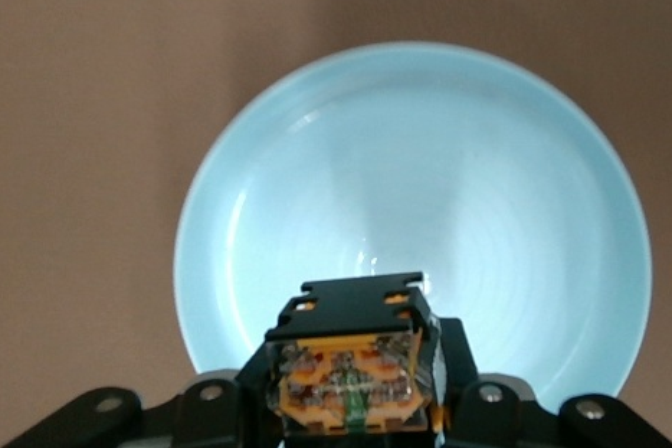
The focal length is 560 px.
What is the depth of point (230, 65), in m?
0.230
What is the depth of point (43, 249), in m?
0.238
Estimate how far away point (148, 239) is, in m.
0.237
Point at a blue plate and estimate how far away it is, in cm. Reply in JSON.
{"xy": [397, 156], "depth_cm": 22.5}
